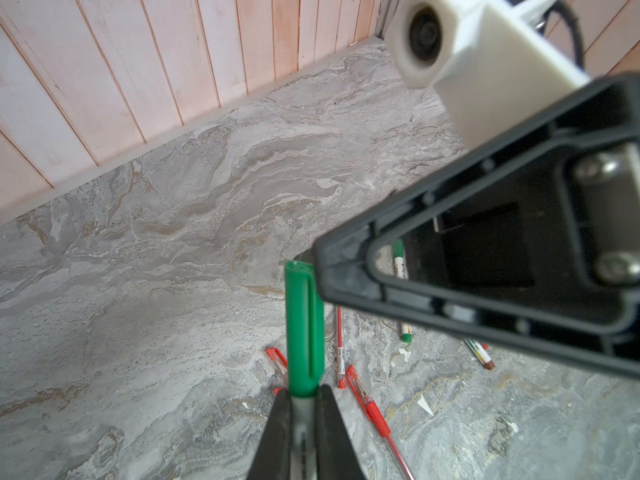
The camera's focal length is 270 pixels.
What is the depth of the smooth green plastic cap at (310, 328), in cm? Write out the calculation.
True size ~ 1.2 cm
Edge pixels: (286, 329), (324, 328)
Size in the image = sqrt((324 - 286)**2 + (329 - 328)**2) = 38 px
Distance = focal length * true size / size in the image = 270 * 1.2 / 38 = 8.5 cm
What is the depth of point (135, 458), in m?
0.236
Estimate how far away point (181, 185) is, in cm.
37.9
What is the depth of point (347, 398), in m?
0.273
